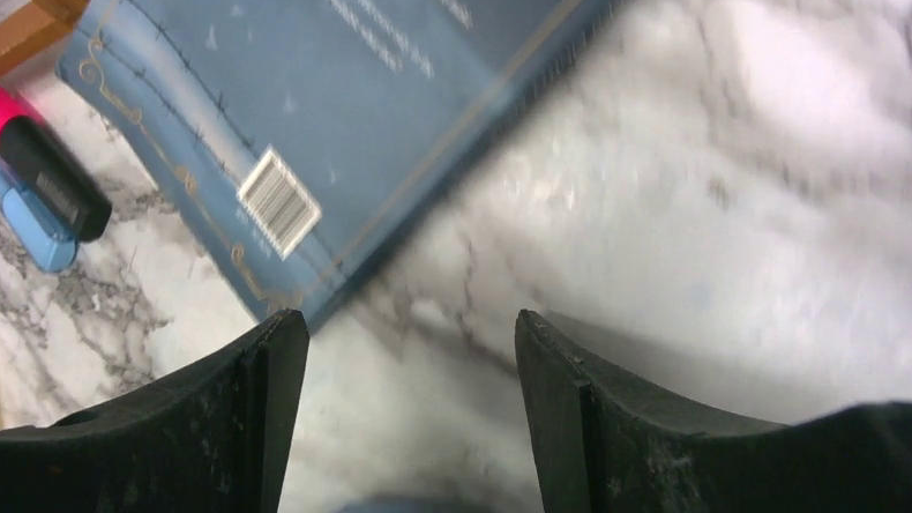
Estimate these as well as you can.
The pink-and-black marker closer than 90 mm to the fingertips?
no
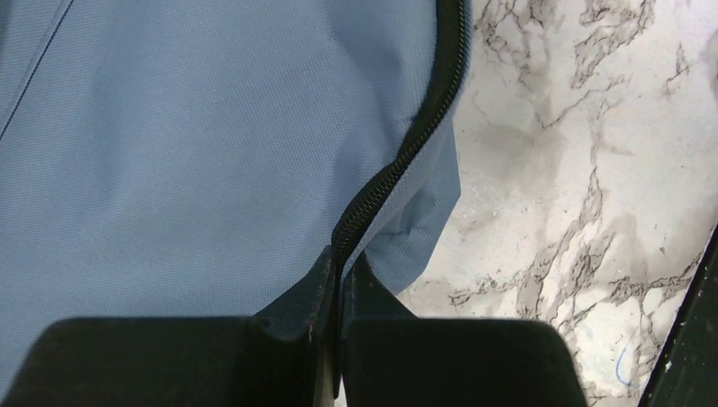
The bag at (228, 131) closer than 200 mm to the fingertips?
yes
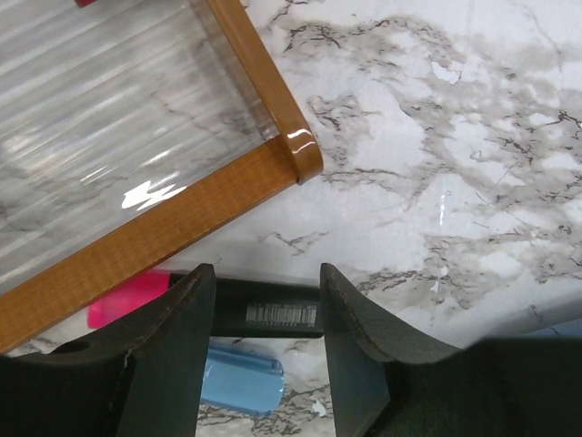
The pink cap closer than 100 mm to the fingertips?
yes
